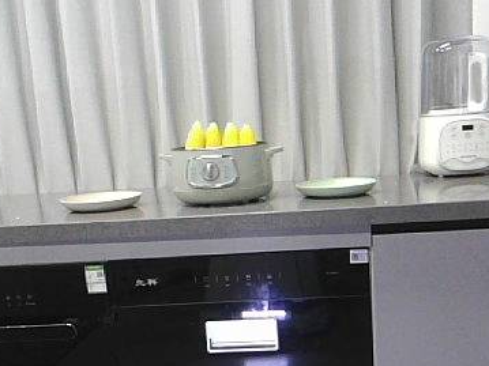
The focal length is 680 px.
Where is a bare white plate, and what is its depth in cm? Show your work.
Position in the image: (89, 202)
Opposite edges: (63, 204), (138, 199)
Span in the image = sqrt((138 - 63)^2 + (204 - 199)^2) = 75 px
True span: about 17.4 cm
Depth = focal length * true span / span in the image = 680 * 17.4 / 75 = 157.8 cm
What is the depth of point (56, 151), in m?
2.077
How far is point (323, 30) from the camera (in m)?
1.923
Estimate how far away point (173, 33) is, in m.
1.971
